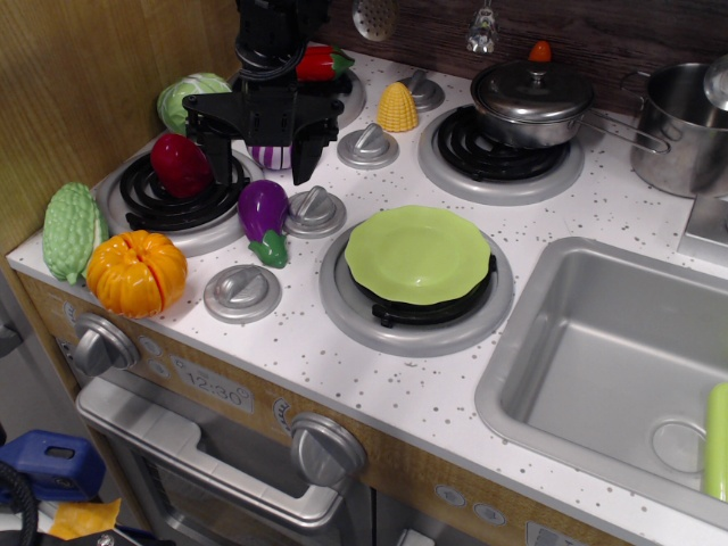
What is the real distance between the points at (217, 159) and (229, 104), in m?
0.040
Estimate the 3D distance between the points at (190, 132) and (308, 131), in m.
0.077
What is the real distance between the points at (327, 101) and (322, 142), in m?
0.027
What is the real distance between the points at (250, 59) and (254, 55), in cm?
0.5
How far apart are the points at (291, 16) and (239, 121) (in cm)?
7.7
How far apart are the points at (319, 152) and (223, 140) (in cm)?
6.4
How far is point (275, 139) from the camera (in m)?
0.422
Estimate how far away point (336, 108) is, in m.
0.451
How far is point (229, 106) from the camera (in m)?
0.437
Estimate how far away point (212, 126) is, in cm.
44.3
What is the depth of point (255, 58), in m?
0.398
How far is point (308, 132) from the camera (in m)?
0.460
